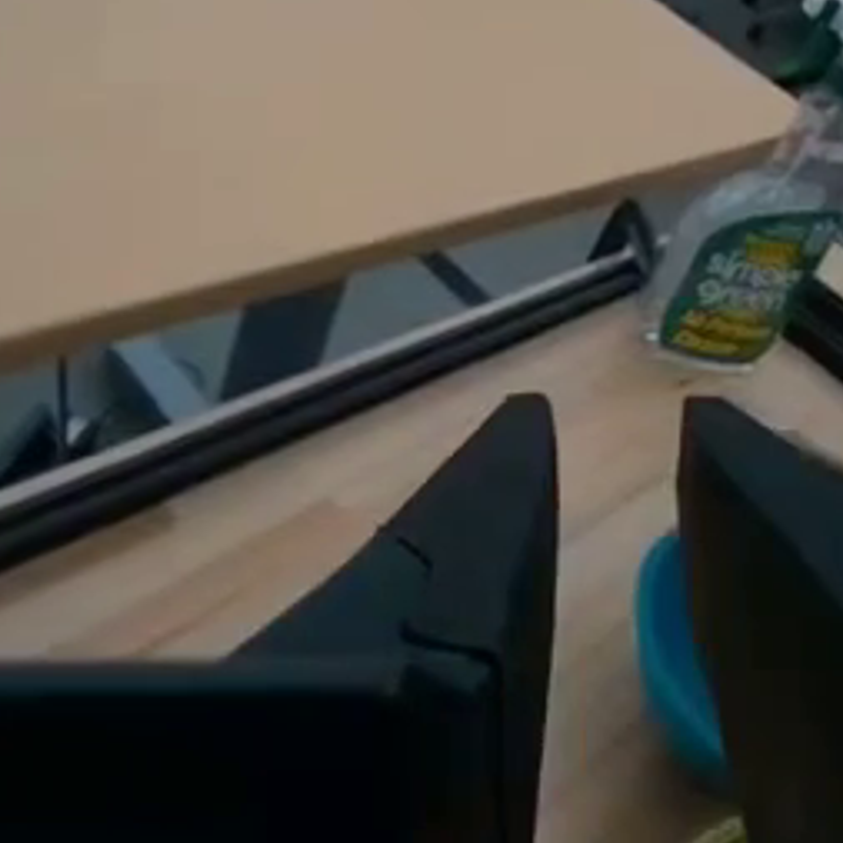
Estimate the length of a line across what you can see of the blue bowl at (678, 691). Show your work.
Actual size ≈ 10.2 cm
Edges: (647, 552), (695, 774)
Size in the image = √((695 − 647)² + (774 − 552)²) = 227 px
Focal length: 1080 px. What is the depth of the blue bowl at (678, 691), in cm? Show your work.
Distance = focal length × actual size / size in the image = 1080 × 10.2 / 227 = 48.5 cm
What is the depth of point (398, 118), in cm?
83.4
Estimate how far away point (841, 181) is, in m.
0.703
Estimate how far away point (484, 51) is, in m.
0.982
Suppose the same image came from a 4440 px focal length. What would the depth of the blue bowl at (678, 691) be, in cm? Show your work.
Distance = focal length × actual size / size in the image = 4440 × 10.2 / 227 = 199.5 cm
